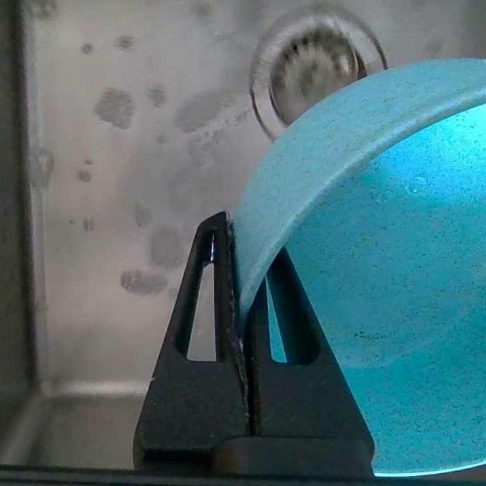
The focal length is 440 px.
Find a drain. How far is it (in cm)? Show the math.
Position in the image: (318, 55)
Edges: (251, 95), (362, 24)
Apparent span = √((362 − 251)² + (95 − 24)²) = 132 px
Physical span ≈ 10.9 cm
Depth = focal length × physical span ÷ apparent span = 440 × 10.9 ÷ 132 = 36.3 cm
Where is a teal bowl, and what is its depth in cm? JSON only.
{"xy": [453, 298], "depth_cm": 17.5}
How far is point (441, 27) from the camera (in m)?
0.363
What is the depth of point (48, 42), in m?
0.339
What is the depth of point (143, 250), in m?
0.376
